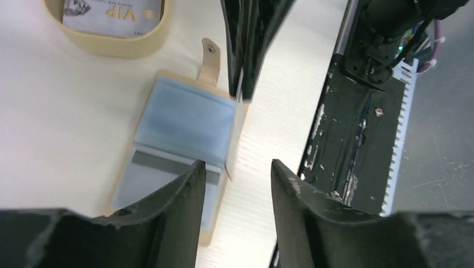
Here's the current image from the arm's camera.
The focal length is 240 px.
[request] Compute the distance along the gripper's forward axis from the finger tips to the card holder seen at (185, 125).
(A) 7 in
(B) 5 in
(C) 3 in
[reply] C
[request] Should the TCP slide left or right to align with the card holder seen at (185, 125)?
(A) right
(B) left
[reply] B
